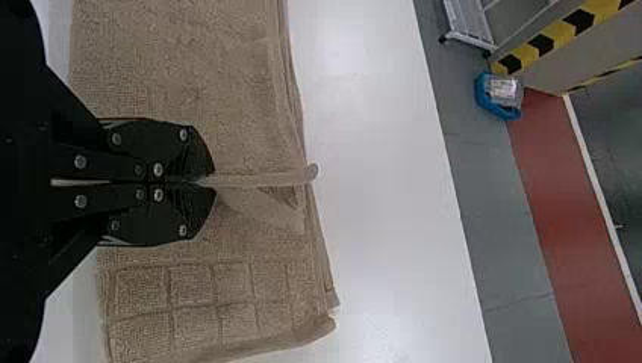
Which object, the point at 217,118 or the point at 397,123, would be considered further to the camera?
the point at 397,123

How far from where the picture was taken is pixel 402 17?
45.1 centimetres

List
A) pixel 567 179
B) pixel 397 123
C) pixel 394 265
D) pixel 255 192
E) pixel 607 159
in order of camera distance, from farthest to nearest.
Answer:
pixel 607 159
pixel 567 179
pixel 397 123
pixel 394 265
pixel 255 192

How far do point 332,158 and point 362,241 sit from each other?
0.087 m

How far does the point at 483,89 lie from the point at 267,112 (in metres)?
1.921

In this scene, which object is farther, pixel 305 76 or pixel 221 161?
pixel 305 76

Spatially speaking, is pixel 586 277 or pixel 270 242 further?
pixel 586 277

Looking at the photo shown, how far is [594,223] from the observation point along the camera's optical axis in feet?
7.107

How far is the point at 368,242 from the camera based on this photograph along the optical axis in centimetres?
32.1

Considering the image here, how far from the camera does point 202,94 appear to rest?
274mm

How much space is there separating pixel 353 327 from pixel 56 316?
0.707ft

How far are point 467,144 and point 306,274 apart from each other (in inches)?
66.49

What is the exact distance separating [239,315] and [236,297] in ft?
0.044

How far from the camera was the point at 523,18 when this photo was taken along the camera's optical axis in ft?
6.340

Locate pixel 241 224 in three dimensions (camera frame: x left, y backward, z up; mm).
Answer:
(67, -259, -35)

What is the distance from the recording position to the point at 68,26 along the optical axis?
9.84 inches

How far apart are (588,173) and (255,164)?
2834 millimetres

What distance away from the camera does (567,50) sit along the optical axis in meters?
1.879

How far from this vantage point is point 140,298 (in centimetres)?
22.1

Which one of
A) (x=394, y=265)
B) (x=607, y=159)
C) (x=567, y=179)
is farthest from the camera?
(x=607, y=159)

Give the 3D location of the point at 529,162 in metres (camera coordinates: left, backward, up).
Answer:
(-1.250, -2.009, 0.108)

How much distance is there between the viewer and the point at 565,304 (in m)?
1.759

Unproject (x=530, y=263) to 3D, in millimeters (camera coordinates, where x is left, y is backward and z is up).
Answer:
(-1076, -1714, -441)
